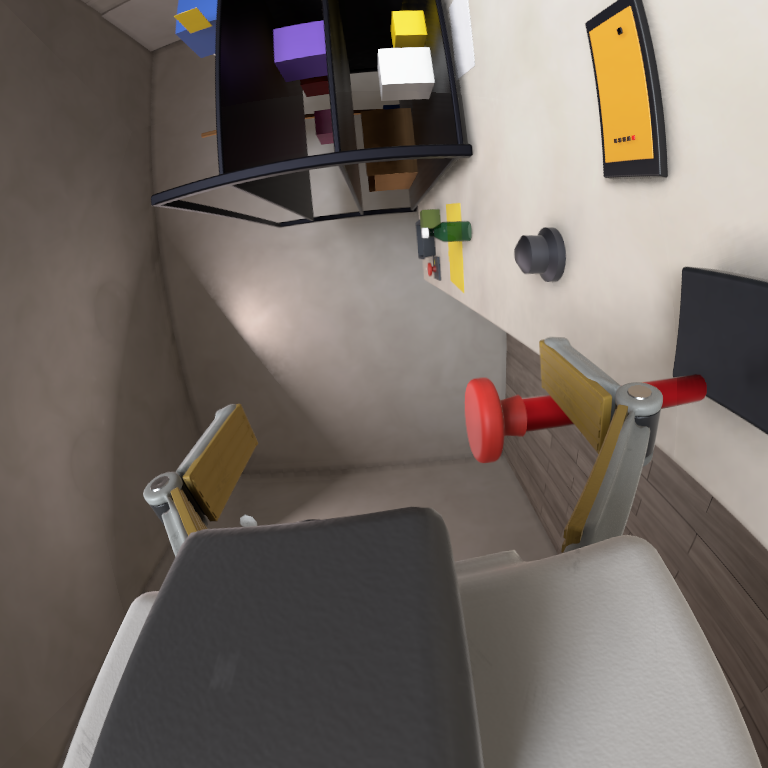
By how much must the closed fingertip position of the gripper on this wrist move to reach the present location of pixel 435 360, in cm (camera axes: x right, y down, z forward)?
(44.2, -20.8, 303.0)

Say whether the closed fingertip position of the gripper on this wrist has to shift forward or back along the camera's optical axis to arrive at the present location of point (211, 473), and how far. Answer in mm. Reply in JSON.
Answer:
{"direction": "back", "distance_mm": 36}

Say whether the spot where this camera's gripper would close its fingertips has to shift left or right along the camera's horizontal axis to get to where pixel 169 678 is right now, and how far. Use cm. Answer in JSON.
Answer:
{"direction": "left", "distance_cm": 2.1}

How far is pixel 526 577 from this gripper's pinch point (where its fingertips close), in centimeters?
13.1

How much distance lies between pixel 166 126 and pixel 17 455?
9.570ft

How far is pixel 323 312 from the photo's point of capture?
3.04 m

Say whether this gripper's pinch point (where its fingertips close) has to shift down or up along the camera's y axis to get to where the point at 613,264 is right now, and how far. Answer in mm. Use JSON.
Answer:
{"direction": "up", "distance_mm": 143}

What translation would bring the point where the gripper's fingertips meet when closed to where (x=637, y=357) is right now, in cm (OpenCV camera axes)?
(27.3, -3.4, 16.8)

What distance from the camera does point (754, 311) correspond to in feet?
0.47

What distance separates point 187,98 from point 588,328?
3.69m

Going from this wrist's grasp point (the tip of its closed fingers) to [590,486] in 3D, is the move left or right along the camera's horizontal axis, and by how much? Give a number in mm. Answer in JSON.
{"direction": "right", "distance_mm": 47}

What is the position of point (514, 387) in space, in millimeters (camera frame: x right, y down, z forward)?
(1112, 30, 3049)

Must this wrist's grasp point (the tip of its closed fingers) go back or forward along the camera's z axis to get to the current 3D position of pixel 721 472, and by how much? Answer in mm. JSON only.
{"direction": "forward", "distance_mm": 43}

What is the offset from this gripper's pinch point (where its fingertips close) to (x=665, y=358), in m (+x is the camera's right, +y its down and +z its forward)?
(0.272, -0.030, 0.120)

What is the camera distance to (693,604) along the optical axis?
868 millimetres

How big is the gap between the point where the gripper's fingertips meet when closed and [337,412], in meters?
3.22

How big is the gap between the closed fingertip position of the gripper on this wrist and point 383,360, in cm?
303.0

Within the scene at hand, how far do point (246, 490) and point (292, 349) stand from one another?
56.22 inches

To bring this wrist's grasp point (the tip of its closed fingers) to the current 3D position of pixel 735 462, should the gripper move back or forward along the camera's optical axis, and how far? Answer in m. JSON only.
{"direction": "forward", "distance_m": 0.027}

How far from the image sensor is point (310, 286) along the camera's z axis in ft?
9.73
